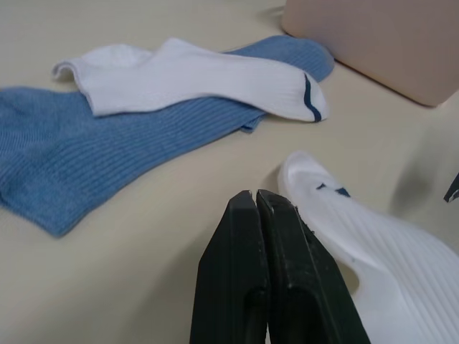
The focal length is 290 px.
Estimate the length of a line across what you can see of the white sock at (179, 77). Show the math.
True size ≈ 19.9 cm
Opposite edges: (53, 75), (315, 81)
Size in pixels = sqrt((315 - 53)^2 + (81 - 75)^2) = 262 px
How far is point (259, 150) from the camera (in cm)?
19.4
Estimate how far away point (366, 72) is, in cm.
31.8
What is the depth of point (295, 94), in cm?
22.7
